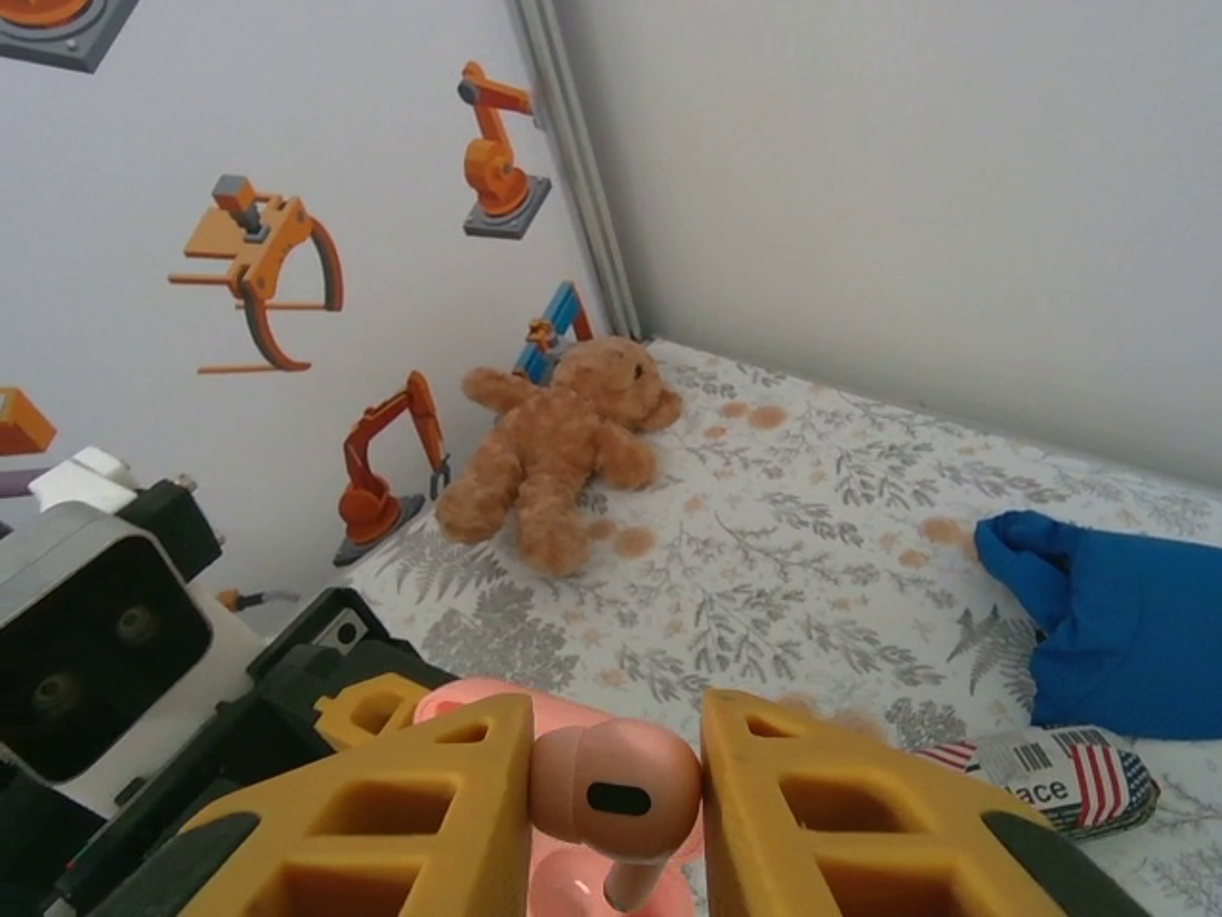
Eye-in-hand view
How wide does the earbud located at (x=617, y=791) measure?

about 1.9 cm

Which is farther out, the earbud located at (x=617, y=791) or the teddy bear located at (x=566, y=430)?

the teddy bear

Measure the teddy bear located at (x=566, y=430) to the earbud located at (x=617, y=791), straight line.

about 65.6 cm

